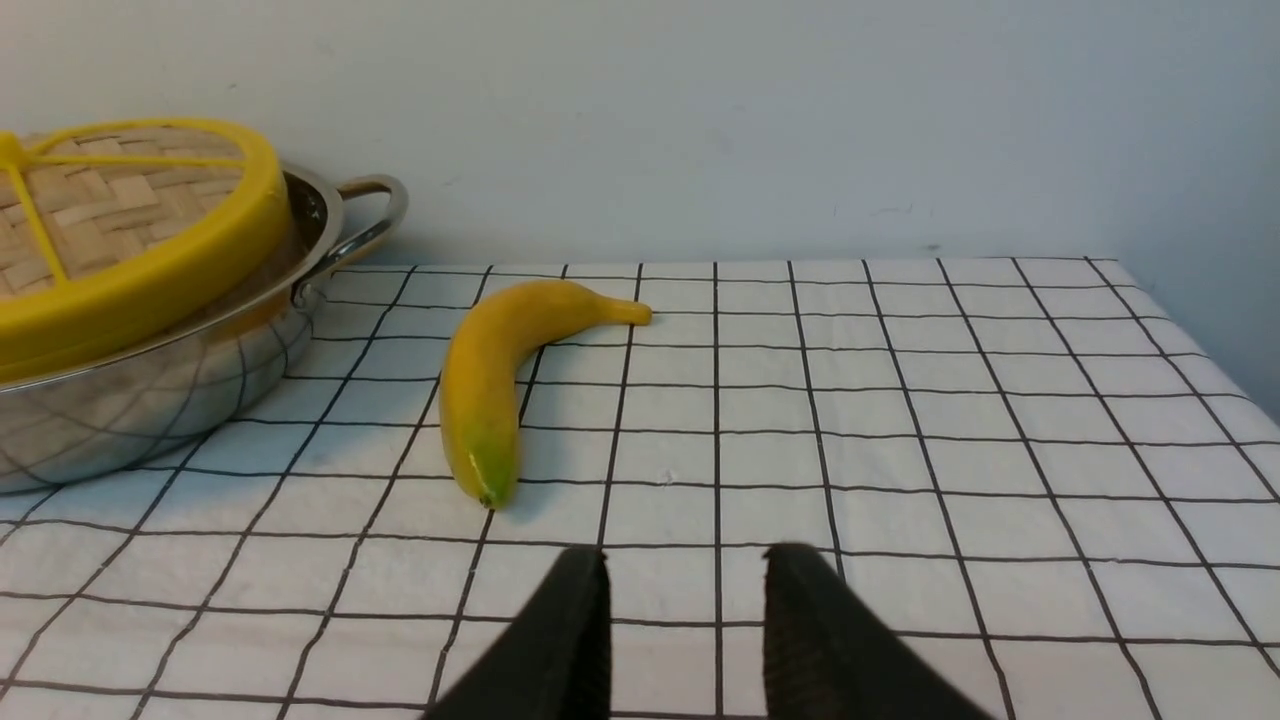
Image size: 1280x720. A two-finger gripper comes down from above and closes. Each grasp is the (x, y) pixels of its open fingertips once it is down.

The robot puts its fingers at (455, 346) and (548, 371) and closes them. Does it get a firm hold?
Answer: Yes

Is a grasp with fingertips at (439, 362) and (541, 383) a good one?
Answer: Yes

